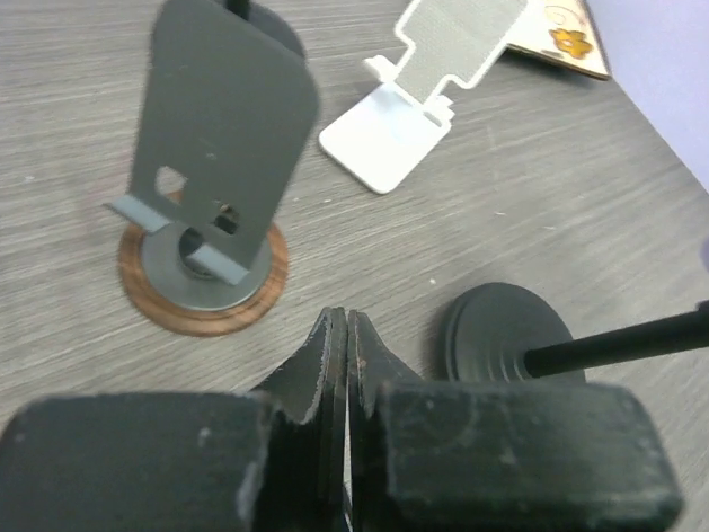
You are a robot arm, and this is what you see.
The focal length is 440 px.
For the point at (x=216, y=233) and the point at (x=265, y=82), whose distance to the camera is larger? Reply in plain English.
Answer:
Of the point at (x=216, y=233) and the point at (x=265, y=82), the more distant from the viewpoint is the point at (x=216, y=233).
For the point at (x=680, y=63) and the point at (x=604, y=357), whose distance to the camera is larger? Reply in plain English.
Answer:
Of the point at (x=680, y=63) and the point at (x=604, y=357), the more distant from the viewpoint is the point at (x=680, y=63).
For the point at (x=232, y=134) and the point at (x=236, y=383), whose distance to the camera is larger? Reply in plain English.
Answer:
Of the point at (x=232, y=134) and the point at (x=236, y=383), the more distant from the viewpoint is the point at (x=236, y=383).
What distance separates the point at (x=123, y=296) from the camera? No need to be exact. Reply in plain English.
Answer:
The point at (x=123, y=296) appears at a camera distance of 23 cm.
